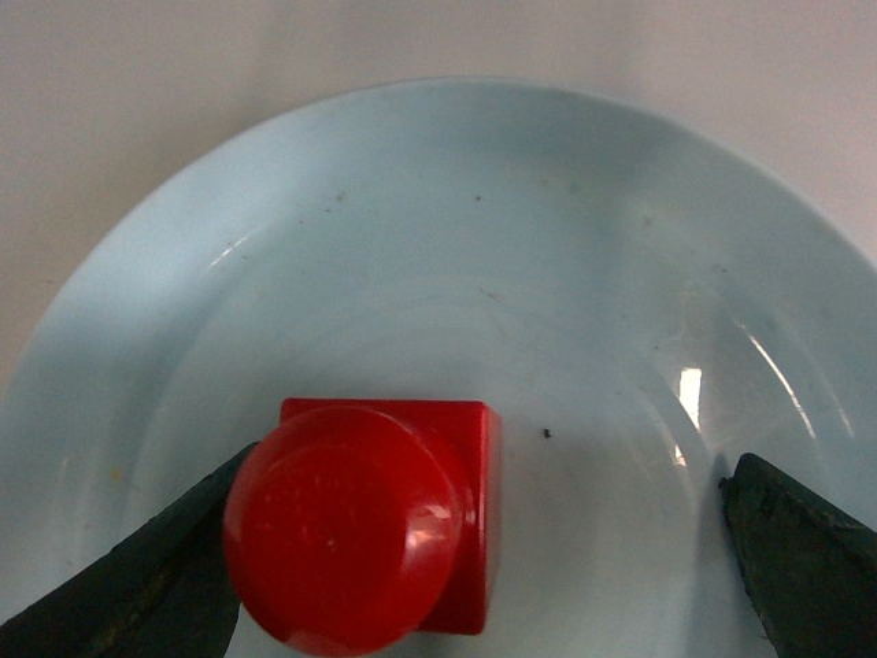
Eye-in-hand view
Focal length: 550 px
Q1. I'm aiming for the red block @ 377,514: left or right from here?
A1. Left, I think.

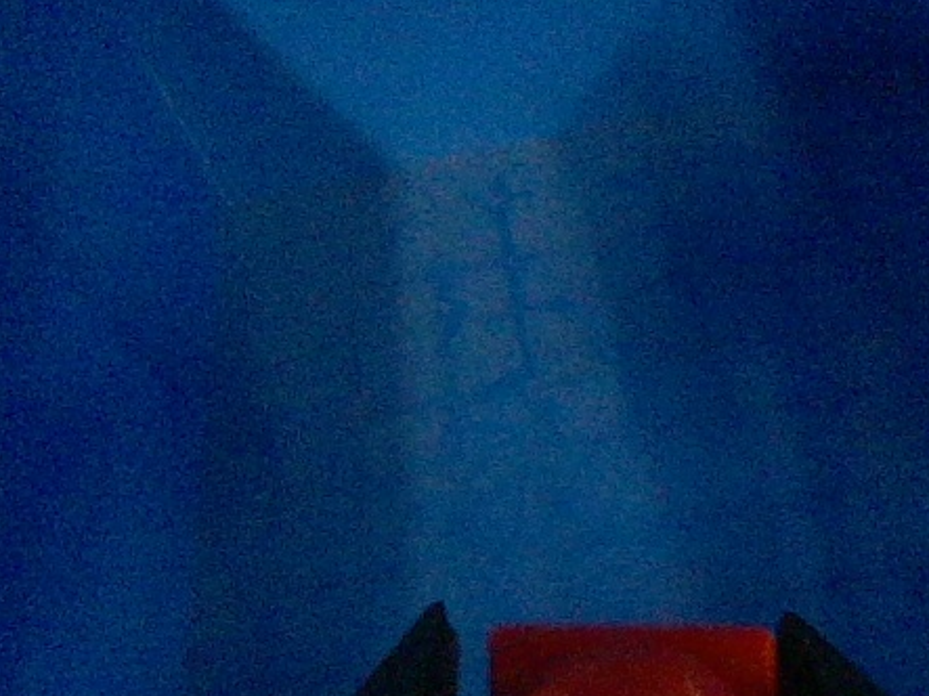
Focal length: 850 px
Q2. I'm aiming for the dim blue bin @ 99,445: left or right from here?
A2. Left, I think.

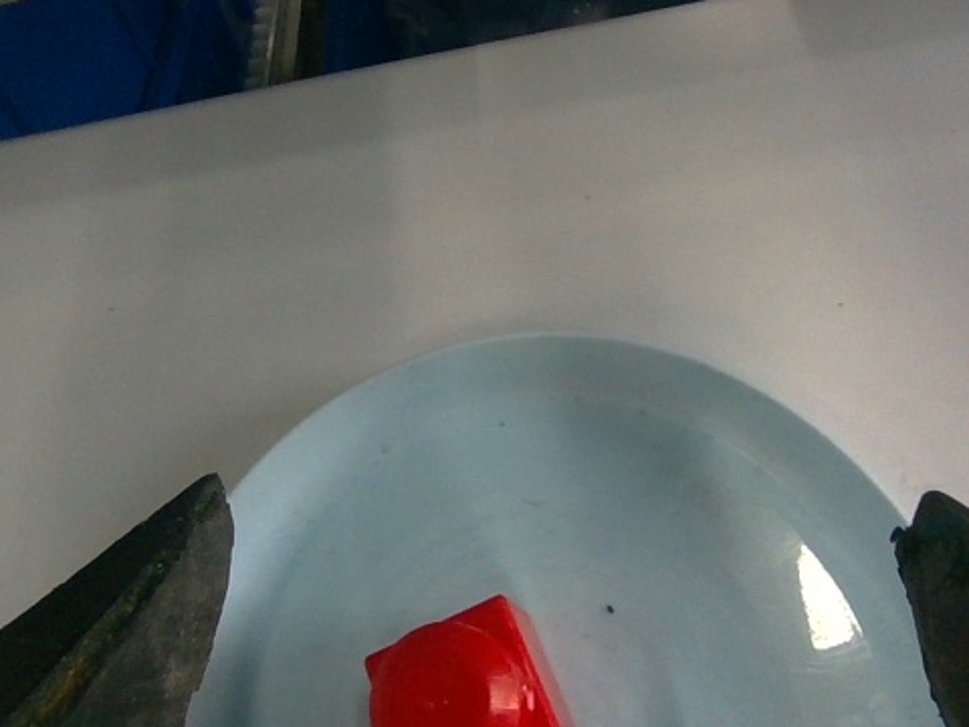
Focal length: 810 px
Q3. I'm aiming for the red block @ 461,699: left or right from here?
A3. Left, I think.

